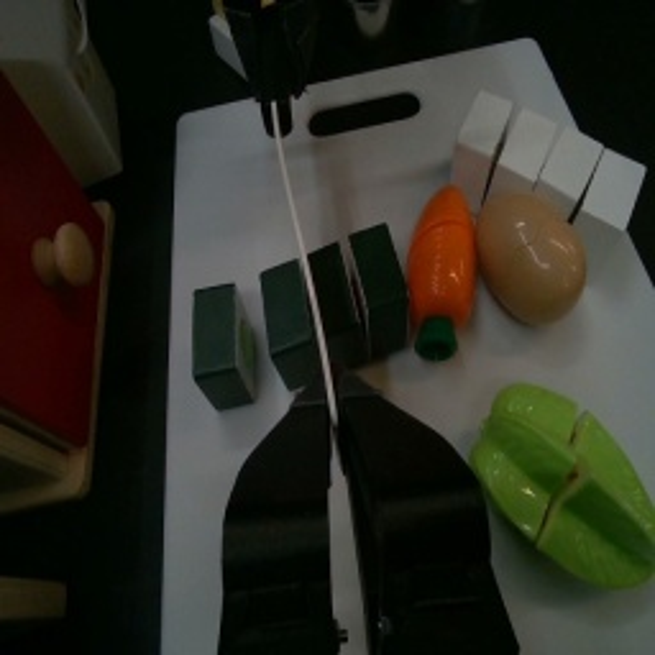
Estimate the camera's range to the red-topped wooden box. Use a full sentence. The distance from the camera to the red-topped wooden box is 21.2 cm.
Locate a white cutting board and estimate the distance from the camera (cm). column 221, row 489, 21.1 cm
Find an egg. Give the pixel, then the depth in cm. column 533, row 259, 20.2 cm
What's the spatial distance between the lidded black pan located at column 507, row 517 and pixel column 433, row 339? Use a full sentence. I can't see the lidded black pan here.
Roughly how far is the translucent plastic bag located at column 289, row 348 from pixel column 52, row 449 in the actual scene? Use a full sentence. I can't tell, because I don't see any translucent plastic bag.
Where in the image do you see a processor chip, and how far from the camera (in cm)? I can't find the processor chip in this picture.
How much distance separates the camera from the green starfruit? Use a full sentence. The distance between the lens and the green starfruit is 16.0 cm.
